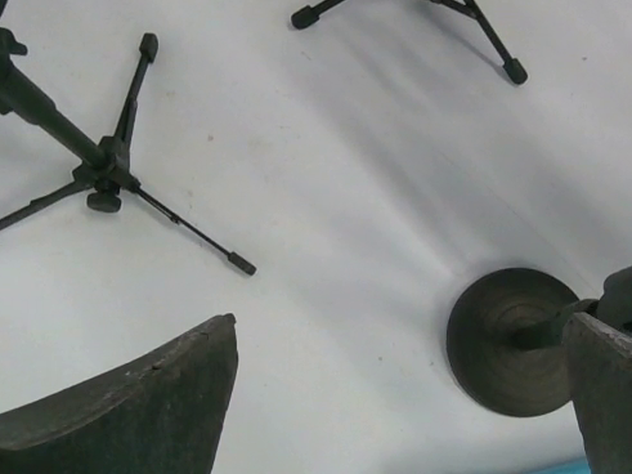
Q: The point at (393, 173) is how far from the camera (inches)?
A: 17.3 inches
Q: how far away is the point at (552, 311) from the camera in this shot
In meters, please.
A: 0.386 meters
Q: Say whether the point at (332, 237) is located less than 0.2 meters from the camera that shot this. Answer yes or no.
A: no
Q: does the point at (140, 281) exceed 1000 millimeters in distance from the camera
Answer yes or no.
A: no
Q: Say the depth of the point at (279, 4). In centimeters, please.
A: 48.8 centimeters
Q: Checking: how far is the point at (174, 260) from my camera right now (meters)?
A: 0.436 meters
